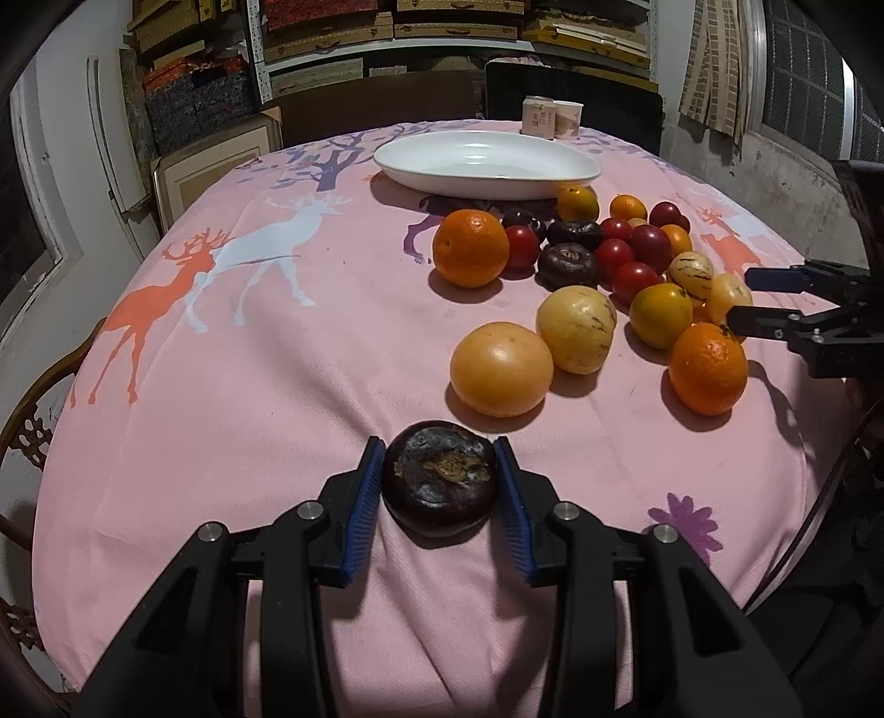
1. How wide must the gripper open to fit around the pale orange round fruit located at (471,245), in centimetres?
Approximately 4.4 cm
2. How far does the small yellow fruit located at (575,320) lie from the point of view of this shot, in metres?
Approximately 0.135 m
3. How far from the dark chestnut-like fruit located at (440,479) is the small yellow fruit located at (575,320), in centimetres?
Approximately 8.6 cm
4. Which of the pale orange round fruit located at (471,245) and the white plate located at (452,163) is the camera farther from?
The white plate
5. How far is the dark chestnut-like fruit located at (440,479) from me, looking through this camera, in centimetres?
Approximately 10.3 cm
